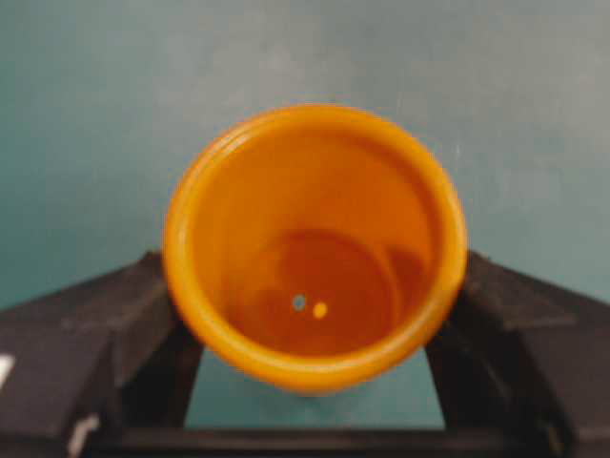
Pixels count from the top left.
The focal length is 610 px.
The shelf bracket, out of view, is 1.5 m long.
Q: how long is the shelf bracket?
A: 1.5 m
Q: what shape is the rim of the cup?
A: The rim is round.
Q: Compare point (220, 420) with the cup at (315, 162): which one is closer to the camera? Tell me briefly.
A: The cup at (315, 162) is closer.
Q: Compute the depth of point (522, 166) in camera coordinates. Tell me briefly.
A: That's 28.9 centimeters.
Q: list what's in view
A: orange cup, dark gripper fingers, greenish-grey surface
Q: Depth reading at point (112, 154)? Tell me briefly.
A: Point (112, 154) sits about 29.2 centimeters away.
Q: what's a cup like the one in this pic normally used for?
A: holding drinks
